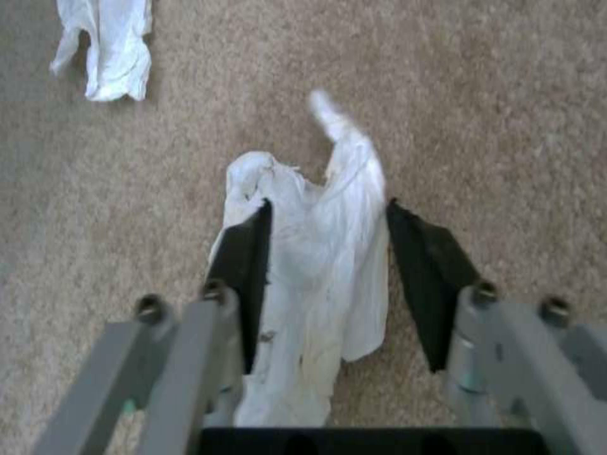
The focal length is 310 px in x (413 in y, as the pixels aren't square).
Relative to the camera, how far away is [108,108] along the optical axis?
0.197 m

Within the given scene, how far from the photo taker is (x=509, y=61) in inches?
5.47

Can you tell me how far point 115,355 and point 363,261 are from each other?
86 mm

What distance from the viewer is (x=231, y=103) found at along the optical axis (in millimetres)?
174

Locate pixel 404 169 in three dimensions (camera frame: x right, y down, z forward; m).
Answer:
(0.048, -0.021, 0.146)

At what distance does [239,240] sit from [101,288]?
0.452 ft

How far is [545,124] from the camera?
13.3 cm

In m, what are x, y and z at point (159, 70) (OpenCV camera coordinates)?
(-0.090, -0.073, 0.189)

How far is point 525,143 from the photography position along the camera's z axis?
0.134 meters

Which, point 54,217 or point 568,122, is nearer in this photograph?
point 568,122

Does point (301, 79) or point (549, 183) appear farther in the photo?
point (301, 79)

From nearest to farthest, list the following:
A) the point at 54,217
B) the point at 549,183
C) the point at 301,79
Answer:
the point at 549,183, the point at 301,79, the point at 54,217

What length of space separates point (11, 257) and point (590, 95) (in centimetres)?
33.5

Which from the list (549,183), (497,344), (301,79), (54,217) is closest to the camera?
(497,344)

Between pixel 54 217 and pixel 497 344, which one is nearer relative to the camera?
pixel 497 344

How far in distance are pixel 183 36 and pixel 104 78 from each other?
5.0 cm

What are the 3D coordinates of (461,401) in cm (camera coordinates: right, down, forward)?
(4.4, 3.6, 8.5)

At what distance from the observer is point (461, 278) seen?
0.083 metres

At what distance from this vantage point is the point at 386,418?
138 millimetres

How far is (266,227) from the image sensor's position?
0.112m

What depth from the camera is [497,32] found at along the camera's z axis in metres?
0.141

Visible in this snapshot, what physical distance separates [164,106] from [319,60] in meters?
0.096

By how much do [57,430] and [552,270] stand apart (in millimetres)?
165
